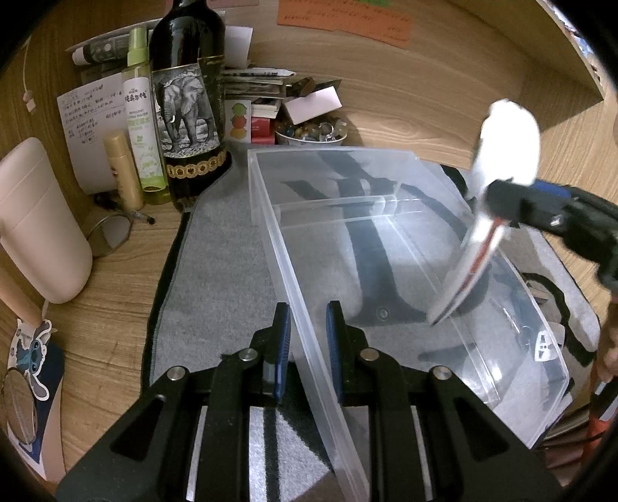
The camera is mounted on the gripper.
The distance from the camera to the point at 137,134 is one hundred seventy-eight millimetres.
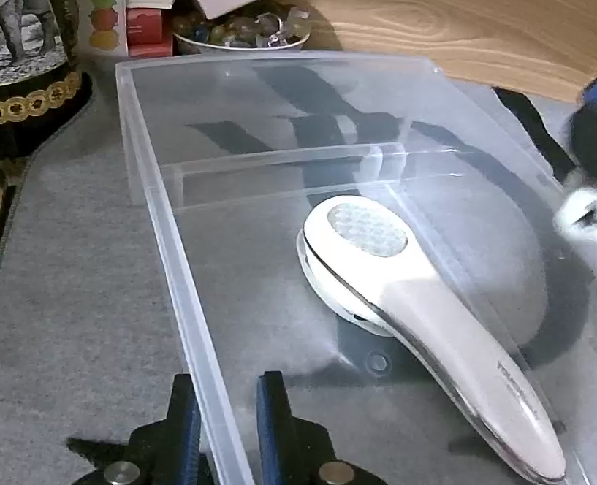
The distance from the camera to the point at 206,99 is one hundred ninety-three millimetres.
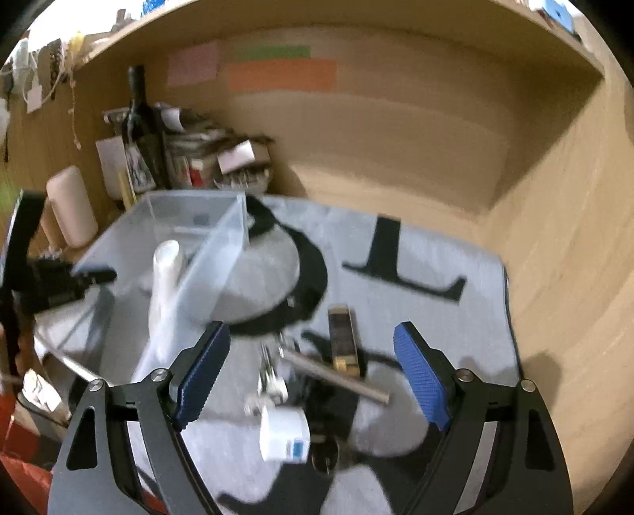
The distance from the camera to the point at 121,359 is one hundred seventy millimetres.
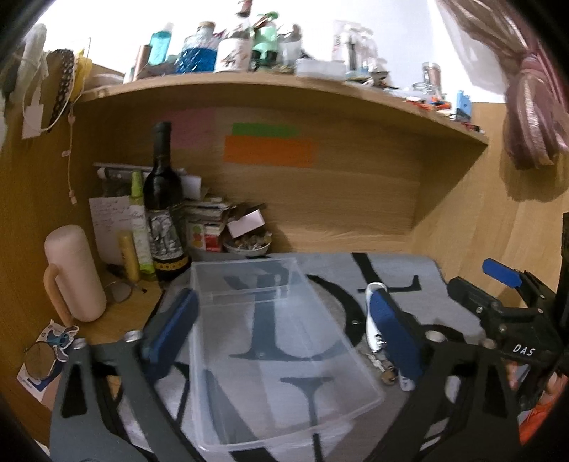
The distance from the camera to the point at 311,135 is four hundred forty-eight millimetres.
